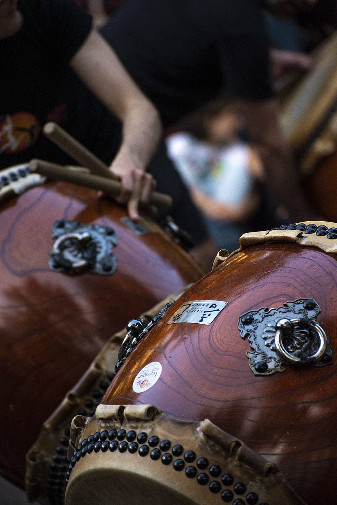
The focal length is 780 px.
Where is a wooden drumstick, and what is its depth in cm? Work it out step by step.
Location: (90, 181)
Edge pixels: (28, 163), (172, 203)
Apparent size = √((172 - 28)² + (203 - 163)²) = 149 px
True size ≈ 33.0 cm
Distance from the camera = focal length · true size / apparent size = 780 · 33.0 / 149 = 172.8 cm
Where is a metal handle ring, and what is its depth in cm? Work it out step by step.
Location: (309, 358)
Edge pixels: (276, 348), (326, 338)
Apparent size = √((326 - 276)² + (348 - 338)²) = 51 px
True size ≈ 8.3 cm
Distance from the camera = focal length · true size / apparent size = 780 · 8.3 / 51 = 126.9 cm
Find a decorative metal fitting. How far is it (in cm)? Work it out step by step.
Location: (285, 338)
Edge pixels: (241, 336), (328, 338)
Apparent size = √((328 - 241)² + (338 - 336)²) = 87 px
True size ≈ 14.1 cm
Distance from the camera = focal length · true size / apparent size = 780 · 14.1 / 87 = 126.4 cm
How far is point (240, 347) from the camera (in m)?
1.287
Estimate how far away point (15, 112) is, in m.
1.961
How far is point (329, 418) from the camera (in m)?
1.244
